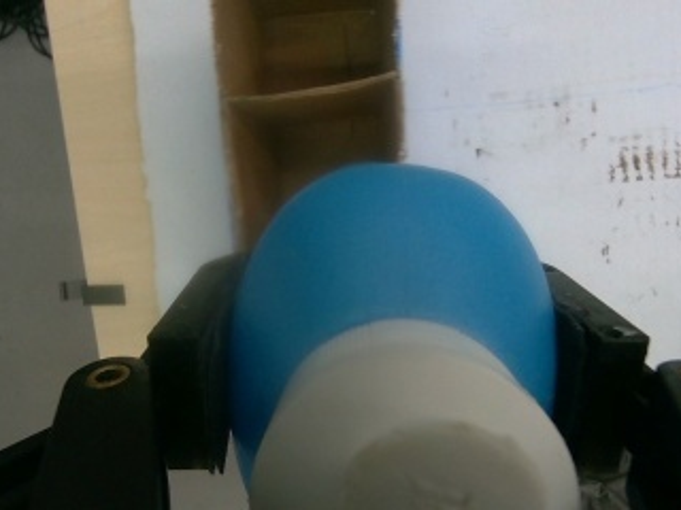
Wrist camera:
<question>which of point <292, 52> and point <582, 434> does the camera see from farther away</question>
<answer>point <292, 52></answer>
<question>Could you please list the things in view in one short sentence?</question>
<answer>A gripper is holding a blue bottle-like object with a white top, near a brown cardboard box with compartments on a white surface with dark marks.</answer>
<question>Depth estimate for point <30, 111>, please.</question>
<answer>112.3 cm</answer>
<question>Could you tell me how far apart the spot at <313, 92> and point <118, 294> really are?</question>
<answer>32.8 cm</answer>
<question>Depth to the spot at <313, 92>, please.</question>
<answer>24.9 cm</answer>
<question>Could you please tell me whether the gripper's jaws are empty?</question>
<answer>No, they are not.</answer>
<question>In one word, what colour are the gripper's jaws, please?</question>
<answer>Black</answer>
